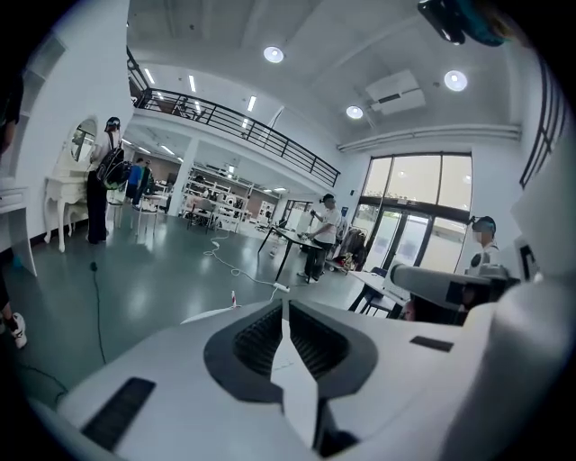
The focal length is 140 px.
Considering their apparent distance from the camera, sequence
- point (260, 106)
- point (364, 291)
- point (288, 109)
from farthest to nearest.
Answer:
point (260, 106)
point (288, 109)
point (364, 291)

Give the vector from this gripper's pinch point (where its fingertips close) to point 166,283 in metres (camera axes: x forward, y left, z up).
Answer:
(0.979, 1.250, -0.473)

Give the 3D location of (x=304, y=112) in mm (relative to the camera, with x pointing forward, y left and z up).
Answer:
(3898, -671, 4317)

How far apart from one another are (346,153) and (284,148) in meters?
2.780

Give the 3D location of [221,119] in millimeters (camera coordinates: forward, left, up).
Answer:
(3182, 1939, 3438)

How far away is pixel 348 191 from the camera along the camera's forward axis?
180.35 inches

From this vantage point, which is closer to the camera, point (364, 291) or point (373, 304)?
point (364, 291)

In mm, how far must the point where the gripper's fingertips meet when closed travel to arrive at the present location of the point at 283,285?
2078

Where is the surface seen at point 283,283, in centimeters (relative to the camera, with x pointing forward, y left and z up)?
(211.2, 4.6, -81.9)

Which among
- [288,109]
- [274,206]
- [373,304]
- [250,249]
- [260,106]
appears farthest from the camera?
[274,206]

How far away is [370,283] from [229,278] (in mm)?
1646

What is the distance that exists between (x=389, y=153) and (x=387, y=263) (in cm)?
365.6

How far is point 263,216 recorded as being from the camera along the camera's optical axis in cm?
772.6

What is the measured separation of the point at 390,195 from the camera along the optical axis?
3478mm

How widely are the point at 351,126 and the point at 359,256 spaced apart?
4.939 metres

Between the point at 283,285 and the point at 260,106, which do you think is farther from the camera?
the point at 260,106

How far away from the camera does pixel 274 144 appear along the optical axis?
4140mm

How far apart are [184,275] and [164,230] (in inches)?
63.62

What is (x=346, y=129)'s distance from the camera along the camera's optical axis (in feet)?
14.747

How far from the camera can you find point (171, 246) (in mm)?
1817

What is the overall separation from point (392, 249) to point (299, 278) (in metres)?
2.763

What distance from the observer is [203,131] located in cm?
294.6

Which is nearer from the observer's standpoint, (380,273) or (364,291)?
(364,291)

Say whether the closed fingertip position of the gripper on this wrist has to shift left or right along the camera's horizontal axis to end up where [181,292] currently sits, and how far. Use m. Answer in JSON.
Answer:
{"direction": "left", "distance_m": 1.047}

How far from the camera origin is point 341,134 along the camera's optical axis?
14.984 feet

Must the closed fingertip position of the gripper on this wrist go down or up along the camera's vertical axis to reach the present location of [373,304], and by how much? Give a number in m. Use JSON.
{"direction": "down", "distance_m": 0.849}

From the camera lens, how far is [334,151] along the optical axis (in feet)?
16.211
